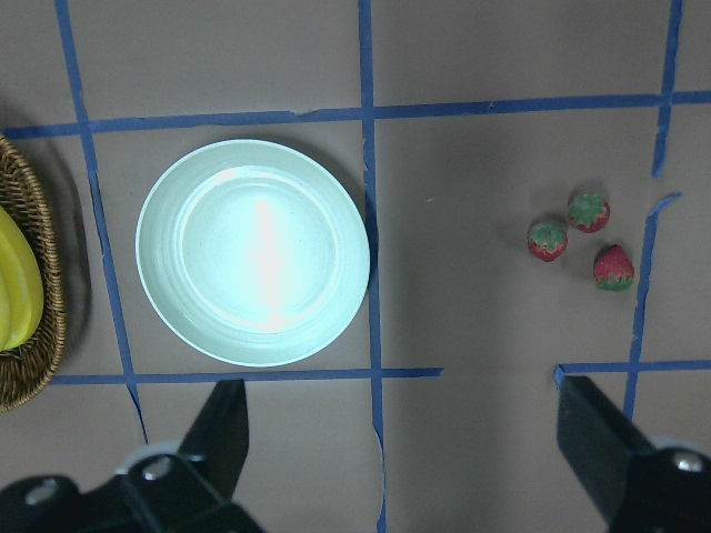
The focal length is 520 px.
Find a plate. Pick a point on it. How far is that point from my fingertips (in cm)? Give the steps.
Where the fingertips would meet: at (401, 390), depth ≈ 15.9 cm
Plate: at (252, 258), depth ≈ 45.9 cm
Ahead = object depth − fingertip depth = 45.9 − 15.9 = 30.0 cm
Right of the fingertips ≈ -11.0 cm
Down from the fingertips ≈ -4.4 cm
Distance = √(ahead² + right² + down²) = √(30.0² + (-11.0)² + (-4.4)²) = 32.3 cm
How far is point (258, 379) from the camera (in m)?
0.499
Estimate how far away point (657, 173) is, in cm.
43.1
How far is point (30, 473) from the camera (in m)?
0.540
